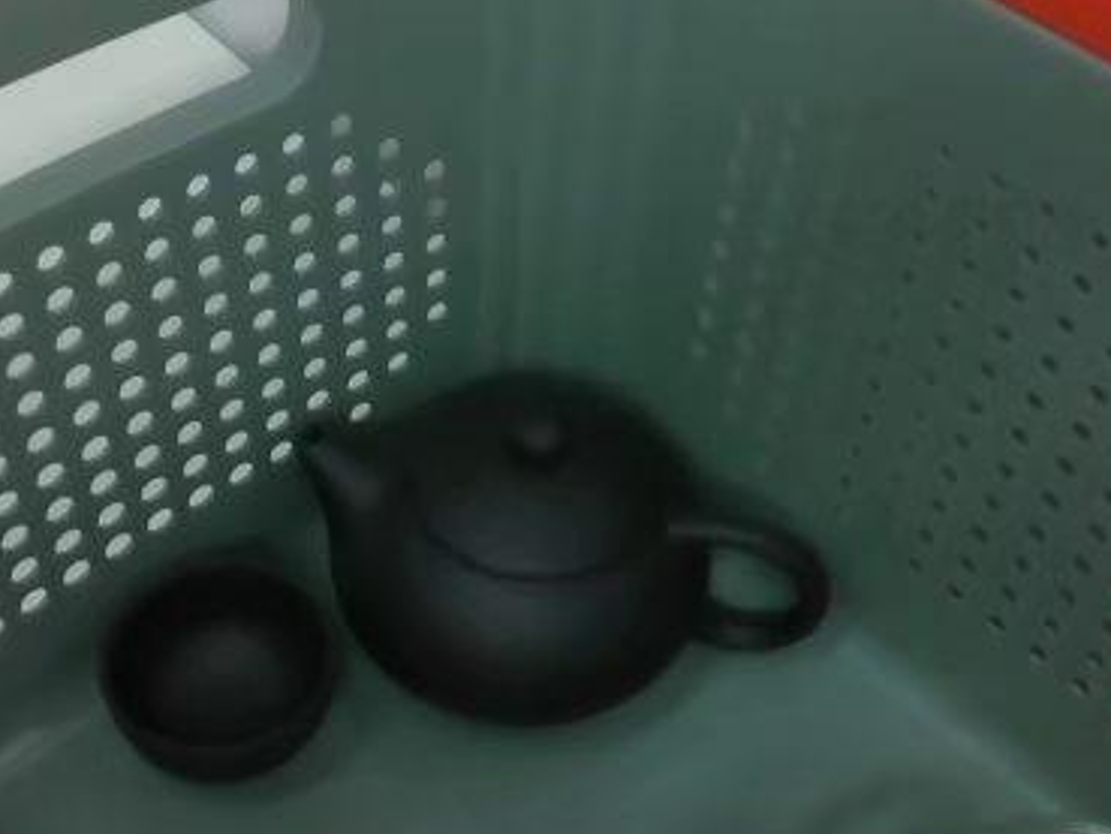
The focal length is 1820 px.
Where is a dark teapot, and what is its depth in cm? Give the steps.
Pixel: (519, 540)
Opposite edges: (521, 376), (616, 703)
Size in the image = √((616 - 521)² + (703 - 376)²) = 341 px
True size ≈ 7.3 cm
Depth = focal length · true size / size in the image = 1820 · 7.3 / 341 = 39.0 cm
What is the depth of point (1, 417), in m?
0.333
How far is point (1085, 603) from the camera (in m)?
0.350
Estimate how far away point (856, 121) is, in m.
0.327
